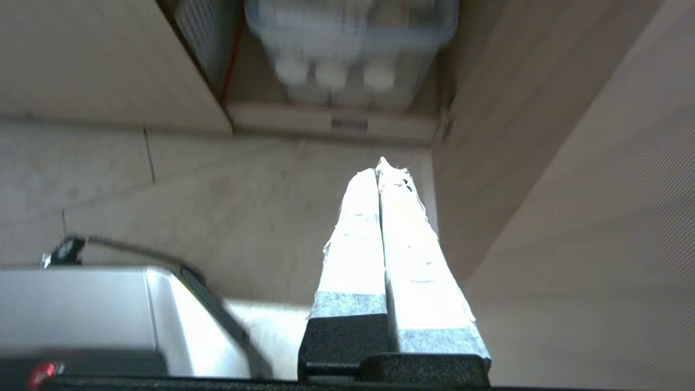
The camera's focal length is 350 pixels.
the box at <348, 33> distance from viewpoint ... 19 in
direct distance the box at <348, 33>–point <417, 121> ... 9 in
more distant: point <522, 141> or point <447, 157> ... Point <447, 157>
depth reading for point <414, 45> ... 19 in
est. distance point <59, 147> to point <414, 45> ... 31 in
